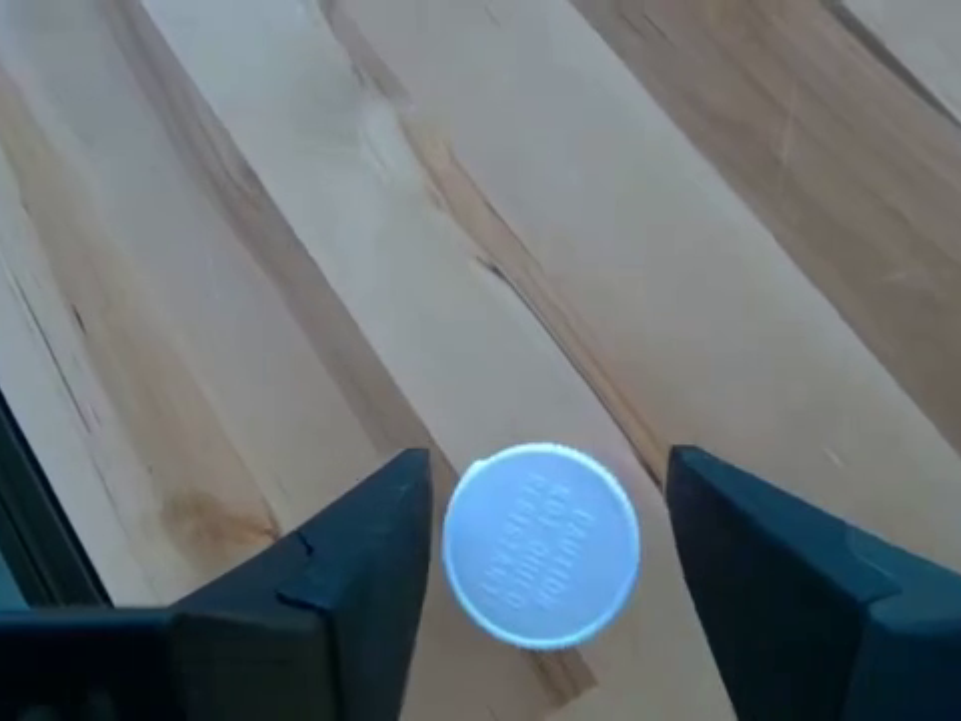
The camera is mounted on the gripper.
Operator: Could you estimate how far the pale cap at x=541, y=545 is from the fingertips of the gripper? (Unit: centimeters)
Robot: 2.4 cm.
